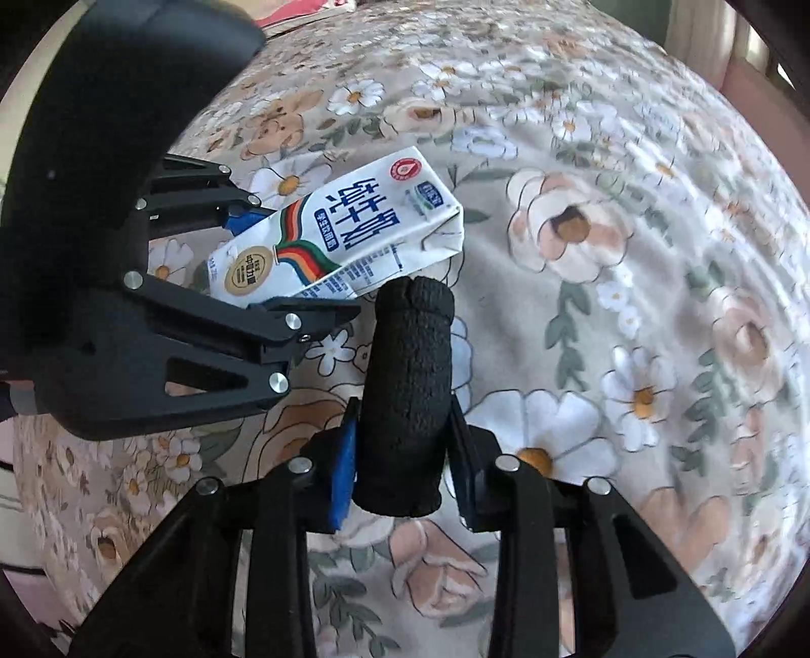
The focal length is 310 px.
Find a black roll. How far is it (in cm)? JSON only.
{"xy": [408, 395], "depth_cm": 8.9}
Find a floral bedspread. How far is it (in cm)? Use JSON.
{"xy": [608, 253], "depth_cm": 14.6}
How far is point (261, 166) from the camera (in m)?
0.240
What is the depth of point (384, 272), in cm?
13.3
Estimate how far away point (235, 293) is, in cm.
12.4
